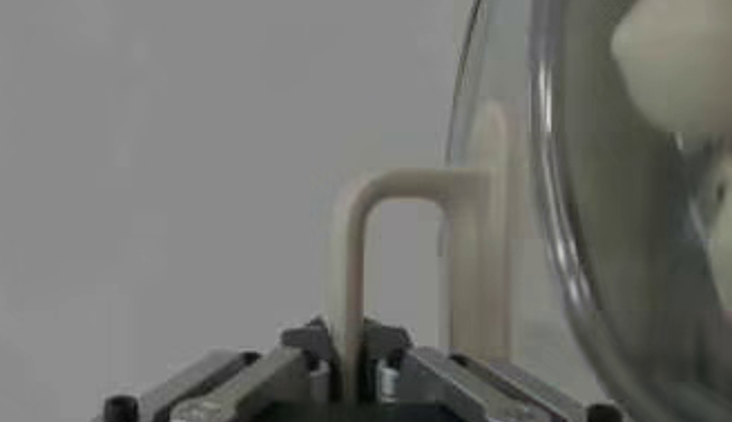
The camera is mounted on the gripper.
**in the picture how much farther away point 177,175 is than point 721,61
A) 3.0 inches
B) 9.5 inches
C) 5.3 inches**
B)

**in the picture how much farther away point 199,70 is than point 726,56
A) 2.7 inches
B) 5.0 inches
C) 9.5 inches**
C)

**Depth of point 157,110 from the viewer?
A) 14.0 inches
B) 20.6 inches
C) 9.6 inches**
B)

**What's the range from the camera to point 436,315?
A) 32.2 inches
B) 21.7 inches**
B)

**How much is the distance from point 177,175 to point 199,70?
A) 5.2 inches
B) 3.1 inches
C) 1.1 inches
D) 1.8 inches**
B)

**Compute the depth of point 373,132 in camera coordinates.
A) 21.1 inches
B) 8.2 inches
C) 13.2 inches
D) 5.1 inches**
A)

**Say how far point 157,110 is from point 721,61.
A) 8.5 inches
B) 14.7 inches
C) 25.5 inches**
B)

